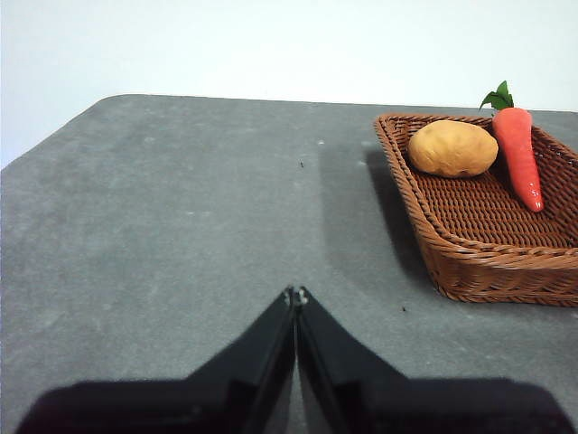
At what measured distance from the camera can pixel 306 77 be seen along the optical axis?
0.72 m

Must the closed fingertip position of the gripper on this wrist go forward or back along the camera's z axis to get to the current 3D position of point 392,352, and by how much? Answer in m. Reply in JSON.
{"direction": "forward", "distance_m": 0.131}

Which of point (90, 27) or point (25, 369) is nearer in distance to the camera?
point (25, 369)

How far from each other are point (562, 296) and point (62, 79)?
0.77 metres

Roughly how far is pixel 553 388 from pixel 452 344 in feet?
0.20

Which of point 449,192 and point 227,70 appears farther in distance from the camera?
point 227,70

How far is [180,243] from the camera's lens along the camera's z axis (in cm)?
35.1

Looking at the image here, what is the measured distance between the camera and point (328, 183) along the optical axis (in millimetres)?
462

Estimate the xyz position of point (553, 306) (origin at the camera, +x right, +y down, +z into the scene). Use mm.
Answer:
(192, 66, 307)

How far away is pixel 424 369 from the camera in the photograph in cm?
25.4

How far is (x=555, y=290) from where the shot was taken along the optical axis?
0.947 feet

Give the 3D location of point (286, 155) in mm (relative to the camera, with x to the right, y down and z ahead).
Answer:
(-11, -79, 521)

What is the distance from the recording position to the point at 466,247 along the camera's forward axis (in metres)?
0.26

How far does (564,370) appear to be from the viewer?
0.849 feet

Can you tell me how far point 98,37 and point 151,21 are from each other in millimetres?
92

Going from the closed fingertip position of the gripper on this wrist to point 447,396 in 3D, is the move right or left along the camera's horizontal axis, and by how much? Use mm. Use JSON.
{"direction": "right", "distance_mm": 20}

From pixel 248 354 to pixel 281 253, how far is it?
0.850 ft

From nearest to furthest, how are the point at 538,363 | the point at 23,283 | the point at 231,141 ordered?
the point at 538,363 < the point at 23,283 < the point at 231,141

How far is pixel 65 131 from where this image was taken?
56.5cm

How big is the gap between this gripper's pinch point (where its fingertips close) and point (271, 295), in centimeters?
17.4

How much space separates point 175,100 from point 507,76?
587 mm

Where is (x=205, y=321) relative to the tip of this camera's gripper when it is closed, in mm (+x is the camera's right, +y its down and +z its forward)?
(-61, 43, 145)

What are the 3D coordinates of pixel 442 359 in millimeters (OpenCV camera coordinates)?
(93, 90, 261)

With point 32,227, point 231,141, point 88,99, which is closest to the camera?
point 32,227

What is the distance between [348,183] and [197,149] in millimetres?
201

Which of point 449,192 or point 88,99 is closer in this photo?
point 449,192

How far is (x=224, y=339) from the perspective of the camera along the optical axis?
265 millimetres
